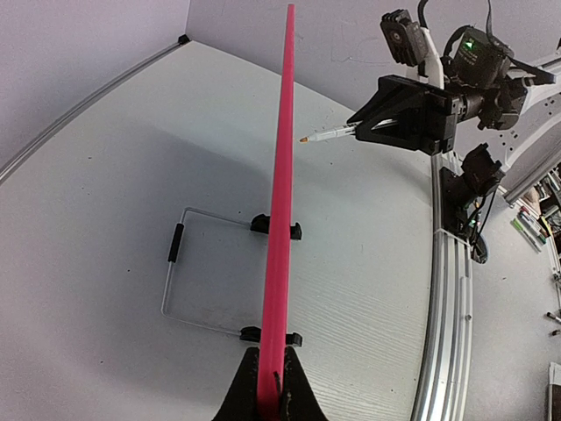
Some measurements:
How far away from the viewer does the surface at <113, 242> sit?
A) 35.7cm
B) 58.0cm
A
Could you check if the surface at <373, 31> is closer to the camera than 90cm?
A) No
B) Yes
B
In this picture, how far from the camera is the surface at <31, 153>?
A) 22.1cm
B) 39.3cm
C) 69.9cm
B
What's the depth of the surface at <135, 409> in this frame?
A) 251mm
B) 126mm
A
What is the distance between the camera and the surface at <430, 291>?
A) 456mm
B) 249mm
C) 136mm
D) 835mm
A
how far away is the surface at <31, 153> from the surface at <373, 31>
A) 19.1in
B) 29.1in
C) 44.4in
B
